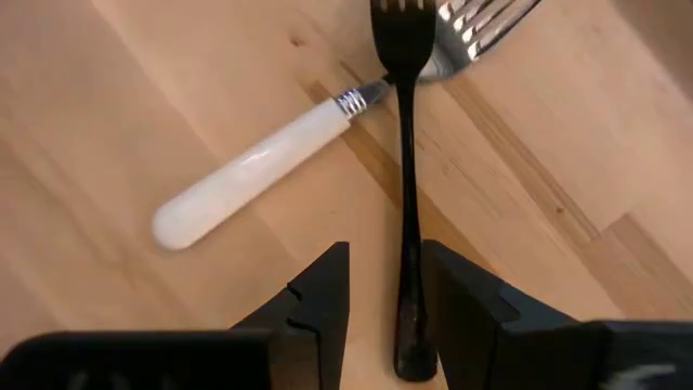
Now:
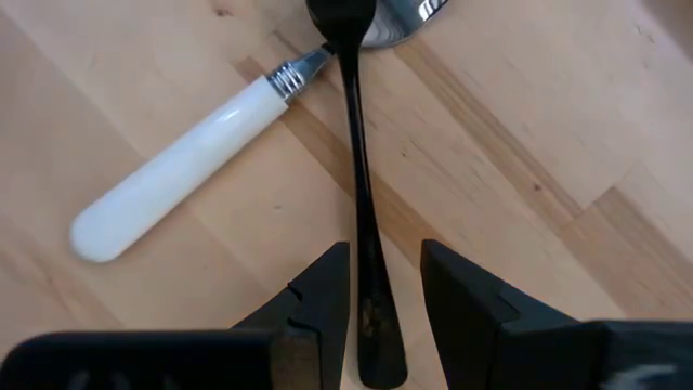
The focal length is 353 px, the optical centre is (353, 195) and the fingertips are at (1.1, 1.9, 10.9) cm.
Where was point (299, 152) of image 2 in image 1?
[355, 166]
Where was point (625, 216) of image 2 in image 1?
[637, 240]
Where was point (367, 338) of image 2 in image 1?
[403, 335]
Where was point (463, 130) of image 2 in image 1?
[499, 157]
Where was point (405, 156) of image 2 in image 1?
[447, 176]
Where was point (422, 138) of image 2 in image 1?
[463, 161]
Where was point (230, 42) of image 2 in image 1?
[301, 68]
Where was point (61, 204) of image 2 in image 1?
[141, 197]
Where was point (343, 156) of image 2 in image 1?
[394, 172]
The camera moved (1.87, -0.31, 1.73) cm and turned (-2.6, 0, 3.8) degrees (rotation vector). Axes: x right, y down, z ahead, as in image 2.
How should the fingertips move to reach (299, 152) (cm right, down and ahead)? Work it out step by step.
Match in image 1: (355, 166)
Lens distortion: small
With the camera's turn undone = (355, 166) rotated by (2.6, 0, -3.8) degrees = (353, 150)
Shift in x = 353 - 299 = 54 px
Pixels from centre = 353 - 353 = 0 px
Depth = (focal length * move right - pixels from centre * move ahead) / shift = (353 * 1.87 - 0 * 1.73) / 54 = (660.11 - 0) / 54 = 660.11 / 54 = 12.2 cm
Right of the camera = (x - centre x) * depth / focal length = (299 - 353) * 12.2 / 353 = -1.9 cm
Down from the camera = (y - centre y) * depth / focal length = (152 - 195) * 12.2 / 353 = -1.5 cm
Offset = (right, down, depth) - fingertips = (-1.9, -1.5, 12.2) - (1.1, 1.9, 10.9) = (-3.0, -3.4, 1.3) cm
If I closed now, would that point be between the fingertips? no
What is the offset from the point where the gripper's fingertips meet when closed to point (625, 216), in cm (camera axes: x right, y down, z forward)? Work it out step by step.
Match in image 1: (637, 240)
Lens distortion: small, but the parallax is too slight for a reliable depth
Depth by eye ~ 12.4 cm
Right of the camera ~ 9.7 cm
Down from the camera ~ 0.8 cm
Offset = (right, down, depth) - fingertips = (9.7, 0.8, 12.4) - (1.1, 1.9, 10.9) = (8.6, -1.1, 1.5) cm
If I closed now, would that point be between the fingertips? no
